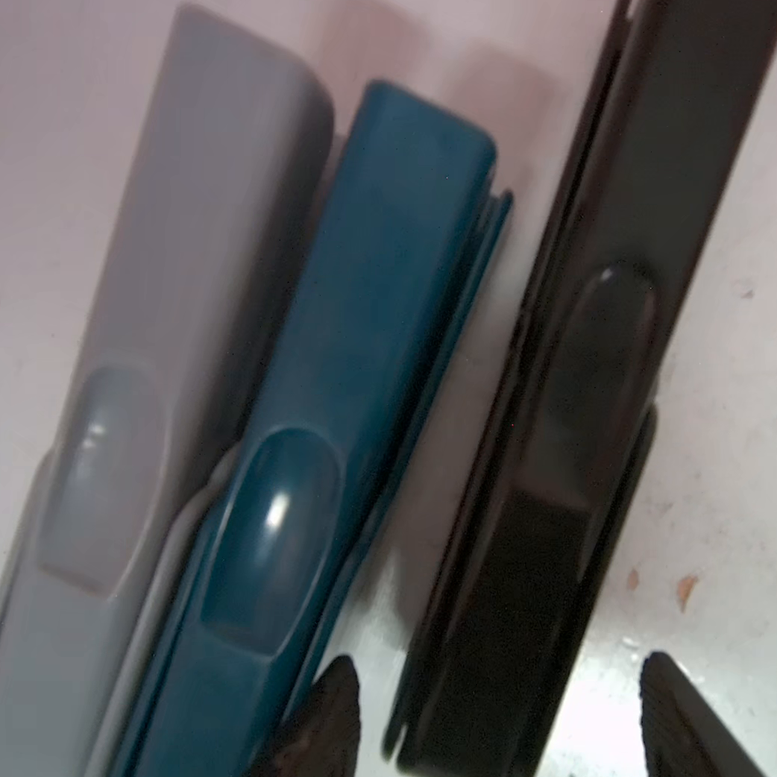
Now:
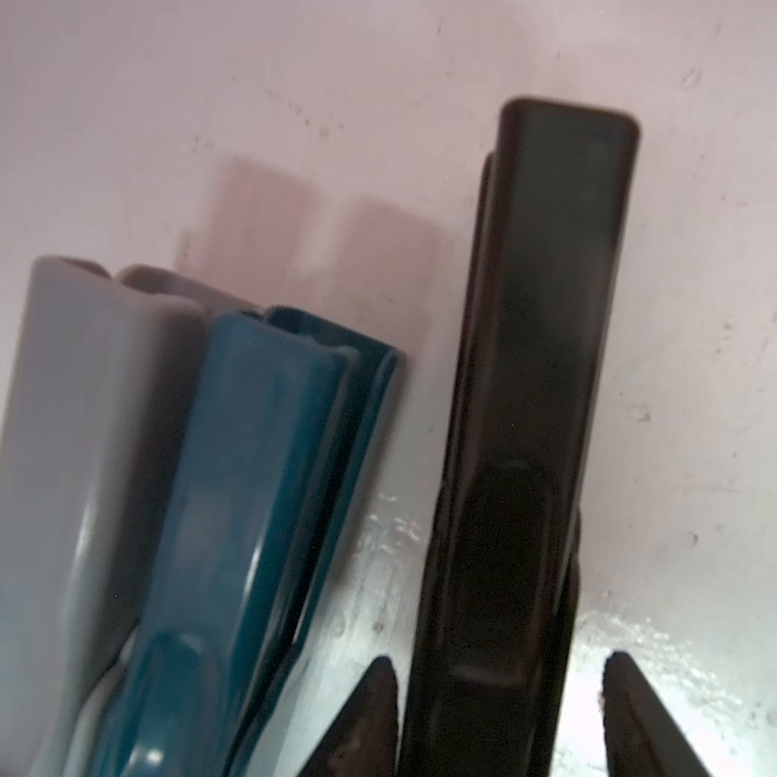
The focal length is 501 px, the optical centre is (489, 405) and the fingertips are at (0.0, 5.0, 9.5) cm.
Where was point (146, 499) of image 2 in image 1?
[264, 293]
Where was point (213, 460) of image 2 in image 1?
[352, 238]
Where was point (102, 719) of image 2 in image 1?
[192, 539]
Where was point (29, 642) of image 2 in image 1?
[130, 435]
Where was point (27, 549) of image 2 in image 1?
[140, 328]
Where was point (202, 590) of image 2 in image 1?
[325, 384]
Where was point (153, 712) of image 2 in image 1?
[260, 517]
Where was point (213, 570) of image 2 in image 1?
[340, 361]
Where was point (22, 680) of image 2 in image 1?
[120, 476]
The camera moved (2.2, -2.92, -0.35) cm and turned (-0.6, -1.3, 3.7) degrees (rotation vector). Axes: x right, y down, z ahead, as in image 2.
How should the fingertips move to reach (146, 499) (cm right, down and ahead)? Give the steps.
Same point in image 1: (264, 293)
Lens distortion: small
Corrected for the turn = (264, 293) rotated by (0.6, 1.3, -3.7) degrees = (270, 303)
Shift in y = 303 - 499 = -196 px
Pixels from centre = 303 - 405 = -102 px
Depth = (focal length * move down - pixels from centre * move ahead) / shift = (501 * (-2.92) - (-102) * (-0.35)) / (-196) = (-1462.92 - 35.7) / (-196) = -1498.62 / (-196) = 7.6 cm
Right of the camera = (x - centre x) * depth / focal length = (146 - 489) * 7.6 / 501 = -5.2 cm
Down from the camera = (y - centre y) * depth / focal length = (499 - 405) * 7.6 / 501 = 1.4 cm
Offset = (right, down, depth) - fingertips = (-5.2, 1.4, 7.6) - (0.0, 5.0, 9.5) = (-5.2, -3.6, -1.9) cm
Between the fingers? no
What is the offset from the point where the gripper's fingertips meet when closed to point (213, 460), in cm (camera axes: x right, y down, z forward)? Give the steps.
Same point in image 1: (352, 238)
Lens distortion: small
Corrected for the turn = (352, 238) rotated by (0.6, 1.3, -3.7) degrees = (353, 242)
Shift in y = 242 - 460 = -218 px
Pixels from centre = 242 - 405 = -163 px
Depth = (focal length * move down - pixels from centre * move ahead) / shift = (501 * (-2.92) - (-163) * (-0.35)) / (-218) = (-1462.92 - 57.05) / (-218) = -1519.97 / (-218) = 7.0 cm
Right of the camera = (x - centre x) * depth / focal length = (213 - 489) * 7.0 / 501 = -3.9 cm
Down from the camera = (y - centre y) * depth / focal length = (460 - 405) * 7.0 / 501 = 0.8 cm
Offset = (right, down, depth) - fingertips = (-3.9, 0.8, 7.0) - (0.0, 5.0, 9.5) = (-3.9, -4.2, -2.5) cm
Between the fingers? no
